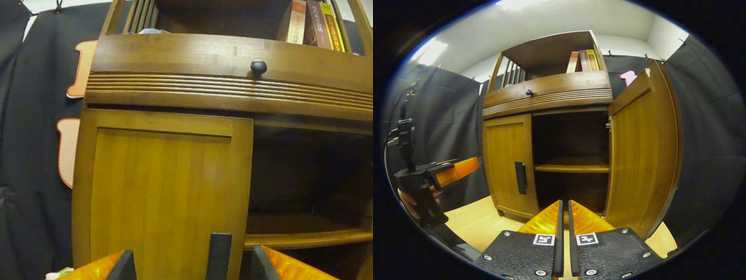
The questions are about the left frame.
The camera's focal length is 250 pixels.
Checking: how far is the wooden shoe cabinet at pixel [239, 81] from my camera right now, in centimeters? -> 37.9 cm
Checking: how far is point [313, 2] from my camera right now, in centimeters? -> 54.6 cm
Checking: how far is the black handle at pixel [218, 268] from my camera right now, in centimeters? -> 31.5 cm
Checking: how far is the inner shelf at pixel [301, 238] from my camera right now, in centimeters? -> 36.8 cm
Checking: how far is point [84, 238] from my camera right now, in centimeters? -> 35.3 cm
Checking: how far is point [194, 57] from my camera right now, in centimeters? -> 39.2 cm
